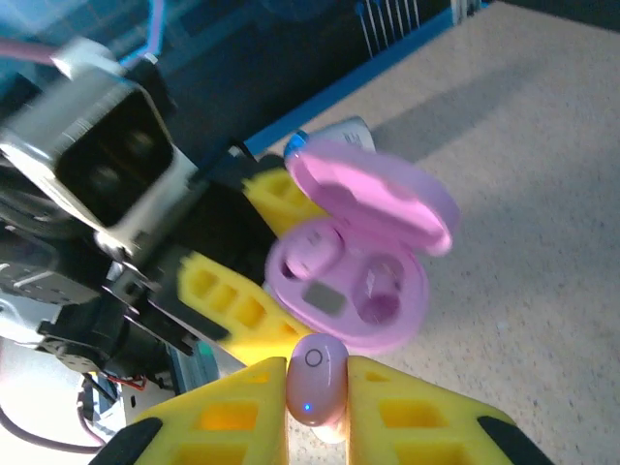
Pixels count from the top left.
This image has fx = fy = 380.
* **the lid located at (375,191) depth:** 11 cm
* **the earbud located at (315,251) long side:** 2 cm
